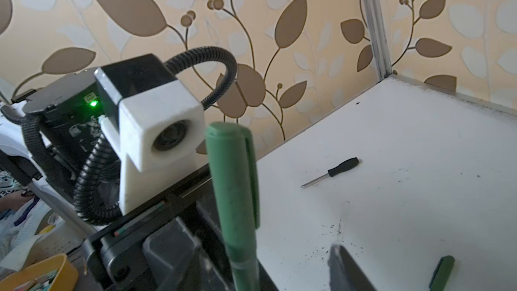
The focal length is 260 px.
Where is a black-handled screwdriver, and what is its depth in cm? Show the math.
Location: (346, 165)
Opposite edges: (300, 186), (358, 160)
Size in pixels = √((358 - 300)² + (186 - 160)²) = 64 px
Real size ≈ 14.6 cm
Distance from the camera = focal length × real size / size in pixels = 260 × 14.6 / 64 = 59.3 cm
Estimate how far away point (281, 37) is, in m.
0.744
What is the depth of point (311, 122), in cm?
87.9
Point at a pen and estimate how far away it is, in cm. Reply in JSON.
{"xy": [237, 181], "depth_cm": 8.2}
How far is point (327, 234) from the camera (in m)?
0.489
